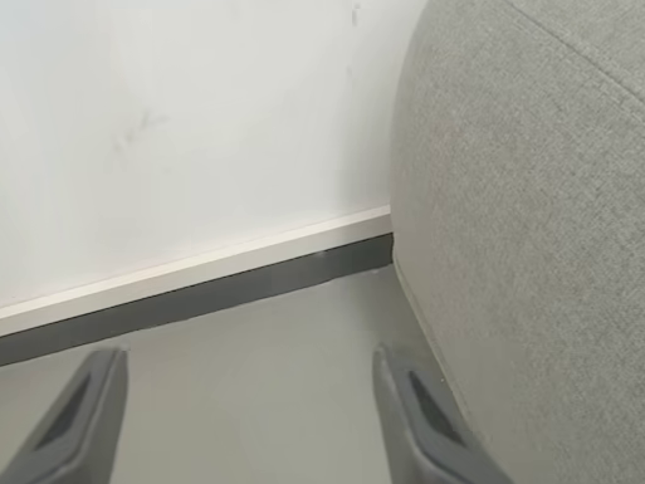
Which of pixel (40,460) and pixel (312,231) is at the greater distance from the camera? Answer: Pixel (312,231) is deeper.
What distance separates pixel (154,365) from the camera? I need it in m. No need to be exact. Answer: Close to 0.58 m.
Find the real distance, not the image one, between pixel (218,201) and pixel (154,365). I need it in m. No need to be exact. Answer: My estimate is 0.17 m.
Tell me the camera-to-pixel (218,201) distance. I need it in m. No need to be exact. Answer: It's about 0.55 m away.
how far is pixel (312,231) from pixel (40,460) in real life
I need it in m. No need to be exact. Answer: I'd say 0.50 m.
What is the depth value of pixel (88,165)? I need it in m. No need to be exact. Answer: 0.51 m or so.
